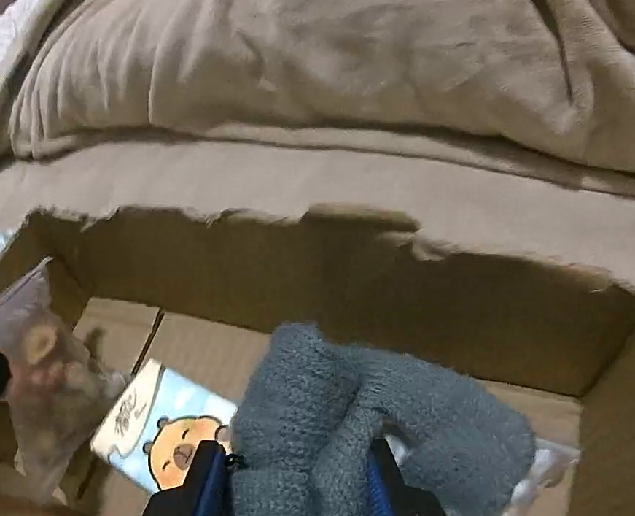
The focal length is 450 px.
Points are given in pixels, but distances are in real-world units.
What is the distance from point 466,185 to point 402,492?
23.7cm

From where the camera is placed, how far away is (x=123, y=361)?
19.5 centimetres

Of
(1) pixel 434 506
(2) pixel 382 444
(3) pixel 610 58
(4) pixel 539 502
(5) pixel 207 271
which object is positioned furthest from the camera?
(3) pixel 610 58

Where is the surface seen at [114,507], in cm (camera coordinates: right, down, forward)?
(-8.5, 10.1, 15.2)

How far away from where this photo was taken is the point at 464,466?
0.10 meters

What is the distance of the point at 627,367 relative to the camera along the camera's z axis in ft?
0.37

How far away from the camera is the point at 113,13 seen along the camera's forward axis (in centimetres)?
35.0

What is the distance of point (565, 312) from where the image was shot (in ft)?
0.40

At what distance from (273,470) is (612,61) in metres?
0.28

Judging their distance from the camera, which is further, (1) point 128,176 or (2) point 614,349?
(1) point 128,176

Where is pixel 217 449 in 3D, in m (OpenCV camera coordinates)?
(-0.026, 0.050, 0.108)

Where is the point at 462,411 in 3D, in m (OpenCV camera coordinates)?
(0.039, 0.039, 0.110)

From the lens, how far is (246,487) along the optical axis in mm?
104

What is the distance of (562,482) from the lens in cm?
12.9

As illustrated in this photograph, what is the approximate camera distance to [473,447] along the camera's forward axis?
100 millimetres

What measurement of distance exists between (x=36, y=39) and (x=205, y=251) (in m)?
0.47

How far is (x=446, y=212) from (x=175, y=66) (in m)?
0.23

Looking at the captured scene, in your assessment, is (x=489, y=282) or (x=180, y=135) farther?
(x=180, y=135)

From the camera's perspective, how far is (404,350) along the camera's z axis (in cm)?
16.3

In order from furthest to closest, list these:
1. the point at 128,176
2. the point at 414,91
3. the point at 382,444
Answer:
the point at 128,176 > the point at 414,91 > the point at 382,444

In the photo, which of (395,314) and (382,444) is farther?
(395,314)

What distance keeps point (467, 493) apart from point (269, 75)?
0.30 metres

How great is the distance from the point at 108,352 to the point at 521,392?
187mm
